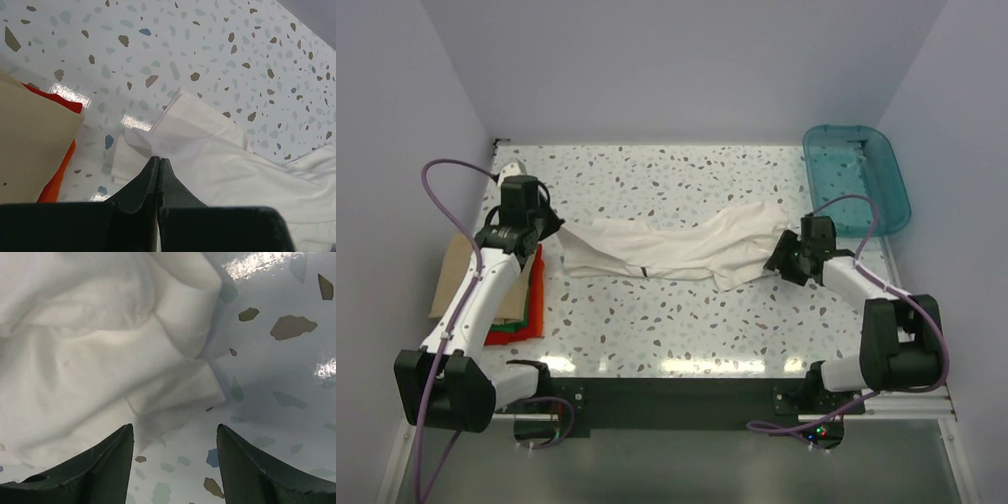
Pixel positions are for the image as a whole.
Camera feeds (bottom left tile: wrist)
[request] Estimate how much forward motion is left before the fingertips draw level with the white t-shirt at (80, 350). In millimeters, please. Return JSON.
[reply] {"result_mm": 36}
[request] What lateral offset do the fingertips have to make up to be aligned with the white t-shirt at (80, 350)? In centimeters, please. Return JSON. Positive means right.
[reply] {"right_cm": -5.5}
